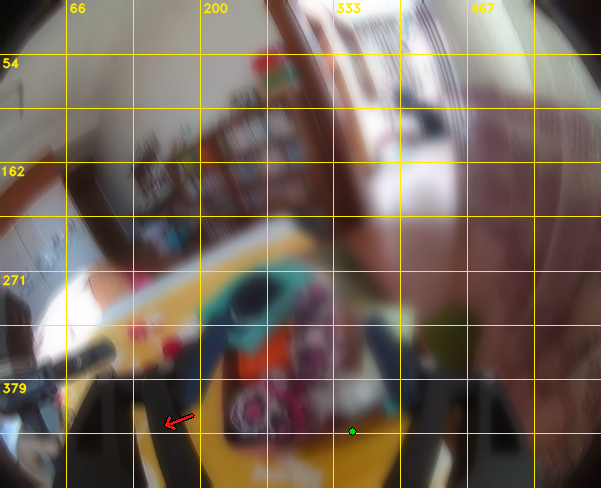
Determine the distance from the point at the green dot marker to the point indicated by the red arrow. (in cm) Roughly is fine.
14 centimetres
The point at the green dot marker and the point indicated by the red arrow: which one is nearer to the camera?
the point indicated by the red arrow
